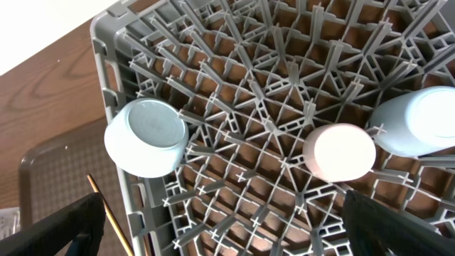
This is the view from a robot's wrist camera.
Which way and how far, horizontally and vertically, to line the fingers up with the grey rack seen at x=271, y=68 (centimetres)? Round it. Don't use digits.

right by seven centimetres, up by zero centimetres

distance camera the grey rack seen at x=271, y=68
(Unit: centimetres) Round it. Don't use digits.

thirty-seven centimetres

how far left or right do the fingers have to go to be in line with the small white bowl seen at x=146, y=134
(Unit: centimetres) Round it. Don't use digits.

left by ten centimetres

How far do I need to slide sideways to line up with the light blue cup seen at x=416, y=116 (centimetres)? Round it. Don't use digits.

right by eighteen centimetres

